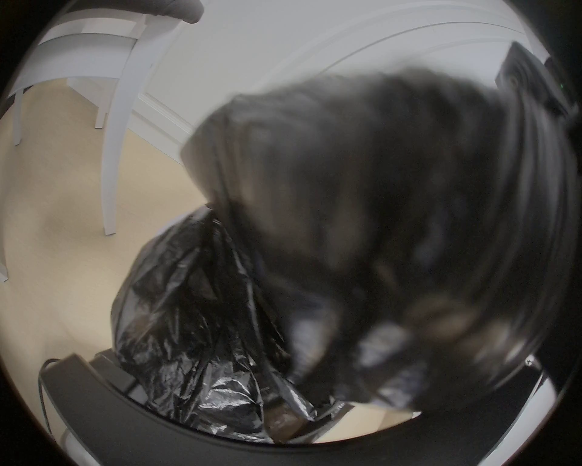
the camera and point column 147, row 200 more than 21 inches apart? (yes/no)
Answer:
no
